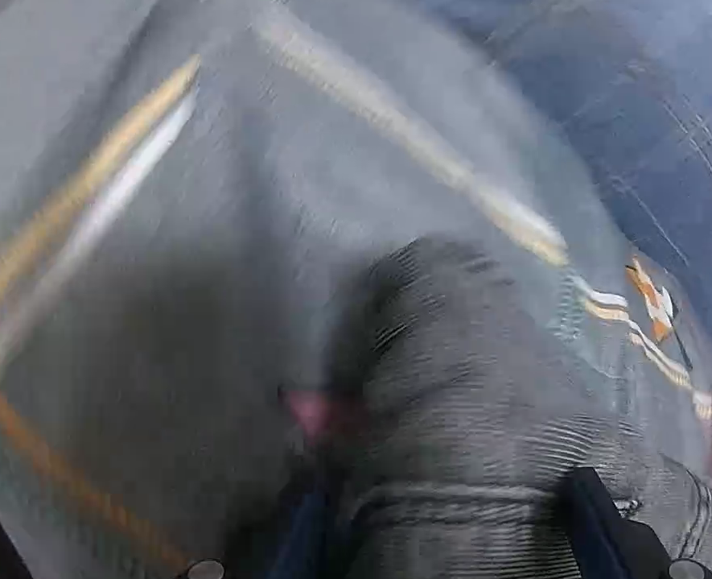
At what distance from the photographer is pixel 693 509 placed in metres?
0.137

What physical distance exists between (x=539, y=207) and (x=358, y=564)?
0.240 metres

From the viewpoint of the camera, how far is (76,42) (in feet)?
0.460

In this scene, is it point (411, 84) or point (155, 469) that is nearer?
point (155, 469)

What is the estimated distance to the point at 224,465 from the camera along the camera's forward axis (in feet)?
0.398

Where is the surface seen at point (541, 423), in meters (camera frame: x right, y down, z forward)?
(0.045, 0.032, 0.111)

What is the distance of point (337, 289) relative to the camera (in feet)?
0.554

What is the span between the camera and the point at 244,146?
0.170 metres

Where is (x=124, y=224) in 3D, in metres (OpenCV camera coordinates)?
(-0.068, -0.020, 0.132)

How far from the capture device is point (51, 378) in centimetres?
10.3

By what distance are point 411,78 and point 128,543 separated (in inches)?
9.27

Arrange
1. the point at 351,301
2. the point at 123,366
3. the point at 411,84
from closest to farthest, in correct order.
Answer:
the point at 123,366
the point at 351,301
the point at 411,84

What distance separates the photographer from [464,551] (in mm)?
93

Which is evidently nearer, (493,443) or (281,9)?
(493,443)

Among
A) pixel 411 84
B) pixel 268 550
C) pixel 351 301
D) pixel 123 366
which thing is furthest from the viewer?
pixel 411 84

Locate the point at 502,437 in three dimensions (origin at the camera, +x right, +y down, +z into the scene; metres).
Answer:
(0.033, 0.034, 0.104)

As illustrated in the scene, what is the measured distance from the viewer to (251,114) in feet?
0.565

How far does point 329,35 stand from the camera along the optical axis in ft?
0.728

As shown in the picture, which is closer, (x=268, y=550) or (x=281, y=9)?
(x=268, y=550)

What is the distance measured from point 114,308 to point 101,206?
0.032m

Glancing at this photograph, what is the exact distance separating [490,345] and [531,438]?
0.092ft

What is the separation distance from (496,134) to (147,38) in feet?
0.626

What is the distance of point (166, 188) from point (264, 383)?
68mm
